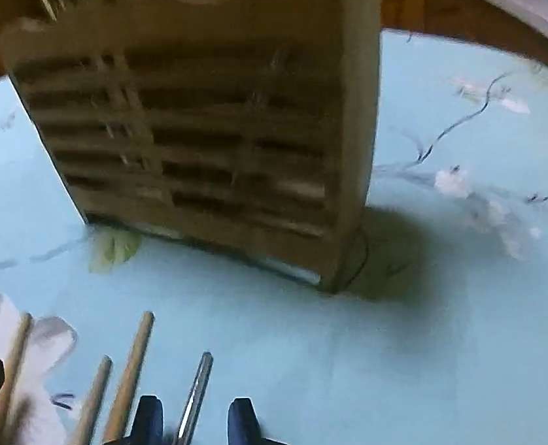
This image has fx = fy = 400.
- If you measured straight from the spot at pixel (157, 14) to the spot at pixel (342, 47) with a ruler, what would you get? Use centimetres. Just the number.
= 5.4
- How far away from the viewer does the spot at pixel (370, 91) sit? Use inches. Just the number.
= 5.2
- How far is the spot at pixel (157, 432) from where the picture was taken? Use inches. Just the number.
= 3.7
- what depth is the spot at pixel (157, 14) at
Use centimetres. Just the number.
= 10.7
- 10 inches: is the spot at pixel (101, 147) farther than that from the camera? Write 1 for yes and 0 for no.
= 0
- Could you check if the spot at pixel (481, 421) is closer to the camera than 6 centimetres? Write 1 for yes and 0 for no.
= 0
